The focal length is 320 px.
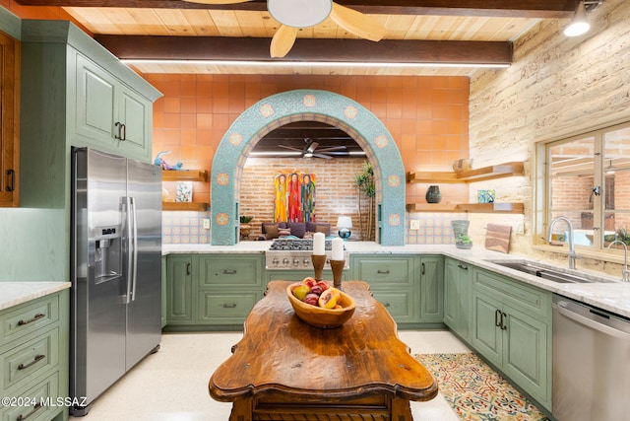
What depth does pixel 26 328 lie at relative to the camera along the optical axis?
167cm

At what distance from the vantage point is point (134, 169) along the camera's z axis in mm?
2459

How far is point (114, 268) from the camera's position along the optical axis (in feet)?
7.47

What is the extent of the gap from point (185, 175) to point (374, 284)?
2.46 meters

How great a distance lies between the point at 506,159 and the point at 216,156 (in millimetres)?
3220

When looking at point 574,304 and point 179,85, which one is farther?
point 179,85

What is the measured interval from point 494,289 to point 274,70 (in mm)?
3243

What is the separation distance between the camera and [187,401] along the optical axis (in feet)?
7.19

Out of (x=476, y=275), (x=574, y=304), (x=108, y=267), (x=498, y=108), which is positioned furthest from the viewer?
(x=498, y=108)

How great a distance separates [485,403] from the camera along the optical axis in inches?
85.9

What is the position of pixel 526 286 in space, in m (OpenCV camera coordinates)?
(1.43, 0.51, 2.14)

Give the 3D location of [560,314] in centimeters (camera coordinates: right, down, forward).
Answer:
(144, 61, 185)

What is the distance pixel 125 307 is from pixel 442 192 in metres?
3.58

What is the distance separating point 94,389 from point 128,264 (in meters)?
0.83

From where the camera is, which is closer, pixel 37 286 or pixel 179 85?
pixel 37 286

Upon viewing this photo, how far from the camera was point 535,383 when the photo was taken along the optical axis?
204cm

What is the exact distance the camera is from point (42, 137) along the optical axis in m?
1.93

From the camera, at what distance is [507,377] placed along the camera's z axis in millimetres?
2404

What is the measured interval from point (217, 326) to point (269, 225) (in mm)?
3954

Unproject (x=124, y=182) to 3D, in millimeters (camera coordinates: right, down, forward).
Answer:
(-1411, -204, 2338)

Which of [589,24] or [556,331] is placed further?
[589,24]

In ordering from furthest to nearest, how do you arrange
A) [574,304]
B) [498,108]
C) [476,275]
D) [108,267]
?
1. [498,108]
2. [476,275]
3. [108,267]
4. [574,304]

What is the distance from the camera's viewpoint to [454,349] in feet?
9.83
